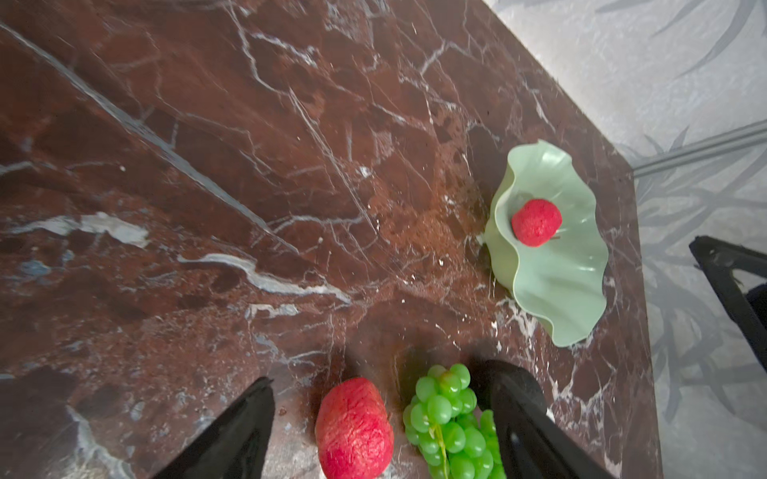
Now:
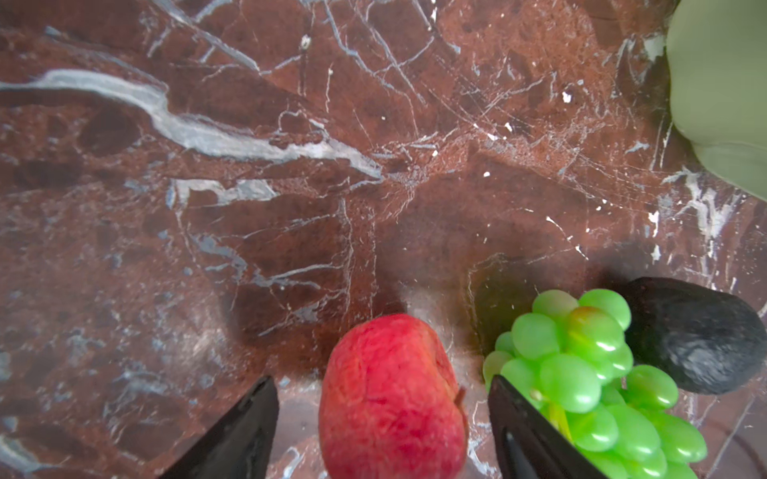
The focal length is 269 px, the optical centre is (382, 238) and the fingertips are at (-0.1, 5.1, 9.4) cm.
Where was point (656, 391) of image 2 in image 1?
[491, 424]
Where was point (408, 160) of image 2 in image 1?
[364, 294]
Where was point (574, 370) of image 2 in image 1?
[441, 403]
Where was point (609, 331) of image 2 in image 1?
[455, 382]
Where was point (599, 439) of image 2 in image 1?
[457, 444]
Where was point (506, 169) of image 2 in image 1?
[413, 298]
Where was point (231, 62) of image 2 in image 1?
[286, 249]
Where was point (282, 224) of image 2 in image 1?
[299, 327]
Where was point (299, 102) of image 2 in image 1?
[314, 266]
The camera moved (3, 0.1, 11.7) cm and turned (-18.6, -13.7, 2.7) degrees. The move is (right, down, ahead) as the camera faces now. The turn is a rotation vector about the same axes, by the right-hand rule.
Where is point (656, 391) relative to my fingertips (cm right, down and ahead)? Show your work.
Same point in image 1: (491, 424)
Lens distortion: small
Corrected for the turn = (491, 424) rotated by (18.6, 13.7, -2.7) degrees = (557, 324)
Parallax in x = 557 - 656 = -99 px
Pixels from centre = 557 - 382 = 175 px
Depth = (focal length × move right - pixels from centre × move ahead) / parallax = (269 × 3 - 175 × 11.7) / (-99) = (807 - 2047.5) / (-99) = -1240.5 / (-99) = 12.5 cm
Right of the camera ≈ 12.8 cm
Down from the camera ≈ 6.7 cm
Offset = (right, down, depth) - fingertips = (12.8, 6.7, 12.5) - (-0.1, 5.1, 9.4) = (12.9, 1.6, 3.1) cm
Would closing now pinch that exact spot? no
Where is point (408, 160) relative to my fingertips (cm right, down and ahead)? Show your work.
Same point in image 1: (364, 294)
Lens distortion: small, but non-square pixels can throw off triangulation
Depth ≈ 12.3 cm
Right of the camera ≈ 1.2 cm
Down from the camera ≈ -3.3 cm
Offset = (right, down, depth) - fingertips = (1.2, -3.3, 12.3) - (-0.1, 5.1, 9.4) = (1.3, -8.4, 2.9) cm
Would closing now pinch that exact spot? no
